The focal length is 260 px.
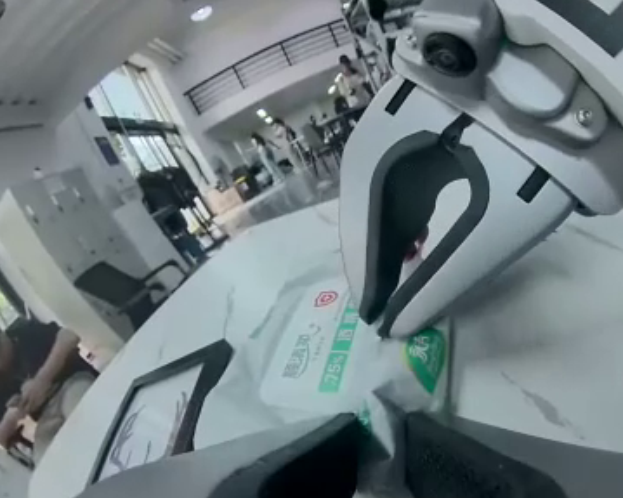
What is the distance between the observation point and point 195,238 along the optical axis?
375.9 centimetres

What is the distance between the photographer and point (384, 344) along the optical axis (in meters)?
0.113

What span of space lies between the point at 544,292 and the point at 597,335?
0.142 feet

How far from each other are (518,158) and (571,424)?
0.108 m

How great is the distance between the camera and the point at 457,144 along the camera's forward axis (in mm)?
89

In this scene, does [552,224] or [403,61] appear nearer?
[552,224]

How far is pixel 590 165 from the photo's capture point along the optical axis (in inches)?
2.23

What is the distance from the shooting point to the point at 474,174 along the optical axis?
0.281ft

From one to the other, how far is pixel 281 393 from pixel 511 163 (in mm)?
143

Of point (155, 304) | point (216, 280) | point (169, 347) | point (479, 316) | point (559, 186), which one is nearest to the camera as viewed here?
point (559, 186)

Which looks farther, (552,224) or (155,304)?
(155,304)

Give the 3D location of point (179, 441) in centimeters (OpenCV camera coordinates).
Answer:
(-9.5, 12.3, 14.5)

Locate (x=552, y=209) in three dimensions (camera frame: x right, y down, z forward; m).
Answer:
(0.082, -0.017, 0.067)

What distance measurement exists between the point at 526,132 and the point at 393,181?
58mm

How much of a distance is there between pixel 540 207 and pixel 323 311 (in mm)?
125

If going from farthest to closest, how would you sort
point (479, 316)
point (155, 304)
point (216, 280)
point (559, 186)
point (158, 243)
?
1. point (158, 243)
2. point (155, 304)
3. point (216, 280)
4. point (479, 316)
5. point (559, 186)

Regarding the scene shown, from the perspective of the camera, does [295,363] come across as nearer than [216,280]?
Yes

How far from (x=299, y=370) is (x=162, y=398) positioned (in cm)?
17.6

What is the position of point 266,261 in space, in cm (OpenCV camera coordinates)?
(-6.8, 1.8, 40.2)

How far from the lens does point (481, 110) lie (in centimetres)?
7.6

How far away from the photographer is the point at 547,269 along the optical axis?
0.413 feet

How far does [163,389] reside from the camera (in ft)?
0.735

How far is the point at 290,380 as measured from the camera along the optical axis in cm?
12.5
